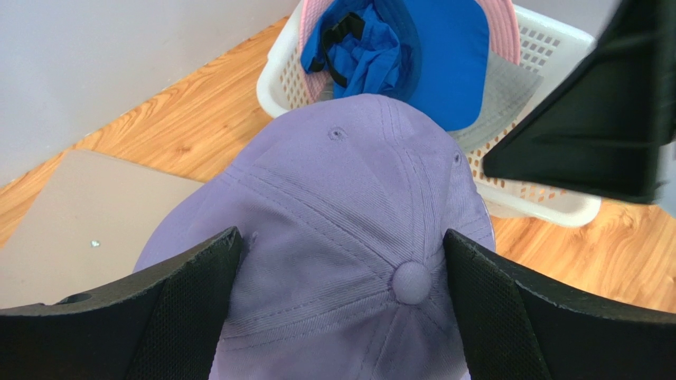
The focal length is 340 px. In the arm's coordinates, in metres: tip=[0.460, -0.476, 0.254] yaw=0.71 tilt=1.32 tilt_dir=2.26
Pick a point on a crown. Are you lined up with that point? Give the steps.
Crown: at (341, 198)
Where the gripper would land if lowered straight down: (341, 236)
Error right in the picture ≈ -0.001 m
Error up in the picture ≈ 0.008 m
Picture right, in the arm's axes = (cos(yaw), sin(yaw)) = (cos(0.71), sin(0.71)) = (0.758, 0.652)
Picture up, in the arm's axes = (-sin(yaw), cos(yaw)) = (-0.652, 0.758)
Move = error right * picture right + error up * picture up = -0.001 * (0.758, 0.652) + 0.008 * (-0.652, 0.758) = (-0.006, 0.005) m
New position = tip + move = (0.460, -0.476) + (-0.006, 0.005) = (0.454, -0.471) m
Length of the move = sqrt((-0.006)^2 + 0.005^2) = 0.008 m
Lined up (within 0.02 m)? 0.008 < 0.02, so yes
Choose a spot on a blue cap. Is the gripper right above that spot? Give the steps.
Blue cap: at (412, 48)
Where the gripper would land if lowered straight down: (341, 236)
Error right in the picture ≈ 0.094 m
Error up in the picture ≈ 0.286 m
Picture right, in the arm's axes = (cos(yaw), sin(yaw)) = (cos(0.71), sin(0.71)) = (0.758, 0.652)
Picture up, in the arm's axes = (-sin(yaw), cos(yaw)) = (-0.652, 0.758)
Move = error right * picture right + error up * picture up = 0.094 * (0.758, 0.652) + 0.286 * (-0.652, 0.758) = (-0.115, 0.278) m
New position = tip + move = (0.460, -0.476) + (-0.115, 0.278) = (0.345, -0.198) m
Length of the move = sqrt((-0.115)^2 + 0.278^2) = 0.301 m
Lined up (within 0.02 m)? 0.301 >= 0.02, so no
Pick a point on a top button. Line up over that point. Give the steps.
Top button: at (411, 282)
Where the gripper would land if lowered straight down: (341, 236)
Error right in the picture ≈ 0.026 m
Error up in the picture ≈ -0.022 m
Picture right, in the arm's axes = (cos(yaw), sin(yaw)) = (cos(0.71), sin(0.71)) = (0.758, 0.652)
Picture up, in the arm's axes = (-sin(yaw), cos(yaw)) = (-0.652, 0.758)
Move = error right * picture right + error up * picture up = 0.026 * (0.758, 0.652) + (-0.022) * (-0.652, 0.758) = (0.034, 0.000) m
New position = tip + move = (0.460, -0.476) + (0.034, 0.000) = (0.494, -0.476) m
Length of the move = sqrt(0.034^2 + 0.000^2) = 0.034 m
Lined up before moving (within 0.02 m)? 0.034 >= 0.02, so no
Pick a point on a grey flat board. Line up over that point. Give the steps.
Grey flat board: at (79, 221)
Where the gripper would land if lowered straight down: (341, 236)
Error right in the picture ≈ -0.261 m
Error up in the picture ≈ 0.078 m
Picture right, in the arm's axes = (cos(yaw), sin(yaw)) = (cos(0.71), sin(0.71)) = (0.758, 0.652)
Picture up, in the arm's axes = (-sin(yaw), cos(yaw)) = (-0.652, 0.758)
Move = error right * picture right + error up * picture up = -0.261 * (0.758, 0.652) + 0.078 * (-0.652, 0.758) = (-0.249, -0.111) m
New position = tip + move = (0.460, -0.476) + (-0.249, -0.111) = (0.211, -0.587) m
Length of the move = sqrt((-0.249)^2 + (-0.111)^2) = 0.273 m
Lined up before moving (within 0.02 m)? 0.273 >= 0.02, so no
